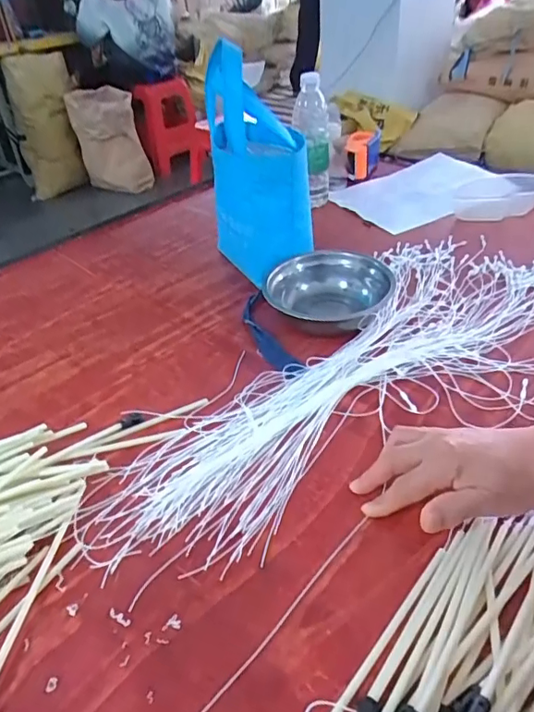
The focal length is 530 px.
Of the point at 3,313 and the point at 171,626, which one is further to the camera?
the point at 3,313

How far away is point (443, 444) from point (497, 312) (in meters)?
0.31

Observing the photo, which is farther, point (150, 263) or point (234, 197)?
point (150, 263)

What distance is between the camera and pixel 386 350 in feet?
1.96

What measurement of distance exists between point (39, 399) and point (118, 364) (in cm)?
9.7

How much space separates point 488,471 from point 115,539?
304 mm

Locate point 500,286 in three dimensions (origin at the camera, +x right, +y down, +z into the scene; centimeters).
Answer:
(31.0, -9.3, 70.2)

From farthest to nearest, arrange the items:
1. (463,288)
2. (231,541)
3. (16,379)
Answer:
(463,288), (16,379), (231,541)

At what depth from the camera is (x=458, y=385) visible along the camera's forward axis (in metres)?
0.56

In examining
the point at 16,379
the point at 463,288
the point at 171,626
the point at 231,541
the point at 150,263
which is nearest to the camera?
the point at 171,626

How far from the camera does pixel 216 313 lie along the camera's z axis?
707mm

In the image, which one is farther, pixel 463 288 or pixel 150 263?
pixel 150 263

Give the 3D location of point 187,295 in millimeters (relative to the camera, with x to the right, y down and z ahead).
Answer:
(-113, -86, 749)

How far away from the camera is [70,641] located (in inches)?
15.16

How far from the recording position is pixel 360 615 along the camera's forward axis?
388mm

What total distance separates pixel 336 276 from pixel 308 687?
0.50 metres

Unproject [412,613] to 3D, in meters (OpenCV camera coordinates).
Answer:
(0.105, 0.185, 0.379)

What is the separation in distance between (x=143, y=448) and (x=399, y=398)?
0.875ft

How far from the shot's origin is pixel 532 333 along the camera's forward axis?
620 millimetres

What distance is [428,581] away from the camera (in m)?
0.40

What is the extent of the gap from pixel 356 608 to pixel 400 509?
0.284 feet

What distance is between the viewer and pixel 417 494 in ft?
1.39

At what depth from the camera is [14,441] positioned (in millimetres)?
507
